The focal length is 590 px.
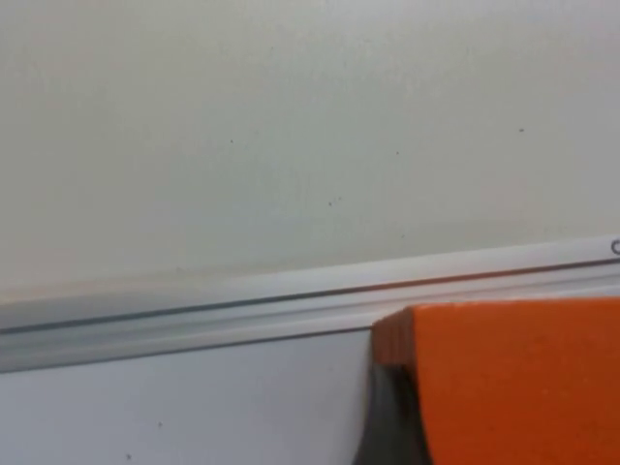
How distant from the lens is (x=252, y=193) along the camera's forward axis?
6.56 inches

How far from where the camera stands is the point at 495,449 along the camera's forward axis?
0.333ft

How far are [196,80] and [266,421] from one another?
0.097 meters

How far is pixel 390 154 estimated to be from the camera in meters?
0.170

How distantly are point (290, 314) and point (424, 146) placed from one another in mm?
62

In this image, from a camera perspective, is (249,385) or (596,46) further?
(596,46)

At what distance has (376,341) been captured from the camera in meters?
0.148

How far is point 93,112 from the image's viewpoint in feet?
0.549

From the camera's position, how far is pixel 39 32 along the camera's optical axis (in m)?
0.170

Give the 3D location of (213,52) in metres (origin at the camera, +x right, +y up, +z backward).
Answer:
(-0.028, 0.057, -0.171)

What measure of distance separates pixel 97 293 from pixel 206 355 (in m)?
0.034

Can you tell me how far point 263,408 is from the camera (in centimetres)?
15.5

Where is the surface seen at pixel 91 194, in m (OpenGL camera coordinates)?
(-0.060, 0.015, -0.164)

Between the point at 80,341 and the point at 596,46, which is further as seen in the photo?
the point at 596,46

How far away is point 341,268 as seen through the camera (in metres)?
0.162

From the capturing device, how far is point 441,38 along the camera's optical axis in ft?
0.575

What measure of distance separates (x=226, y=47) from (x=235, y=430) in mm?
107

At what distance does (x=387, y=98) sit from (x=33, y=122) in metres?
0.100

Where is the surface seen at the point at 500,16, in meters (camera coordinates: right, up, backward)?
(0.057, 0.069, -0.177)
